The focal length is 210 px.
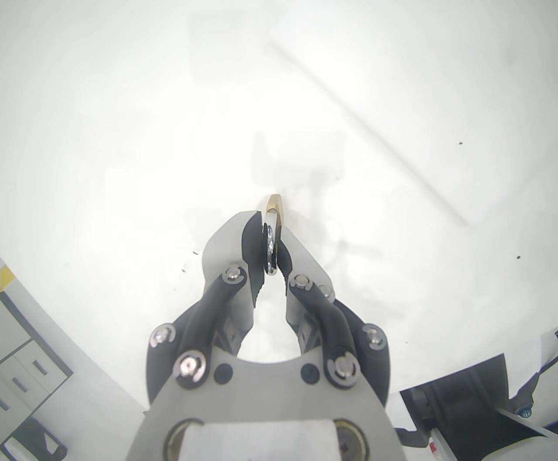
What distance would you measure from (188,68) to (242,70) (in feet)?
0.127

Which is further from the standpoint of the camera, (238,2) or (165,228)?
(165,228)

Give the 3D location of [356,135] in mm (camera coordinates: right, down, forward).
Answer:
(60, -66, 144)

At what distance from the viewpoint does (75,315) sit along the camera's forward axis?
9.27 inches

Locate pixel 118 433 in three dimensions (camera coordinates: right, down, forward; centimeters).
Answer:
(-132.6, 176.6, 163.7)

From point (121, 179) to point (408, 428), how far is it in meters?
1.082

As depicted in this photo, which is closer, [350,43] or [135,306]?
[350,43]

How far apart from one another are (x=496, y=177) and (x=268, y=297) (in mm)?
205

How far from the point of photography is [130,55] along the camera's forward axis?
5.55 inches

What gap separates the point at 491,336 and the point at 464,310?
0.052 m

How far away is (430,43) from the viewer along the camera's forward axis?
0.393 ft

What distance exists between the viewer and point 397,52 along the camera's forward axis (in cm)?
12.4

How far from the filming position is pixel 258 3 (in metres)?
0.124

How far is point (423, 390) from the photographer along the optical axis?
66.8 cm

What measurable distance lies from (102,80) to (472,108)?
26.8 cm

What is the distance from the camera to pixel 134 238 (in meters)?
0.191

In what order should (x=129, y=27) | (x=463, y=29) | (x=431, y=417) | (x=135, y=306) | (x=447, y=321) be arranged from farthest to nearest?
1. (x=431, y=417)
2. (x=135, y=306)
3. (x=447, y=321)
4. (x=129, y=27)
5. (x=463, y=29)

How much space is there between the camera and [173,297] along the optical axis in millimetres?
209

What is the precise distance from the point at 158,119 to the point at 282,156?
0.323 ft

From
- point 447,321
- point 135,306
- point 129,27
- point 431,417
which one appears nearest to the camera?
point 129,27

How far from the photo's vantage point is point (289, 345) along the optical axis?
0.212m

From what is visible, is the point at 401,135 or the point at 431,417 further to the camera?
the point at 431,417

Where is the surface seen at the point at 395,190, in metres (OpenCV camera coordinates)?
(0.093, -0.029, 0.153)
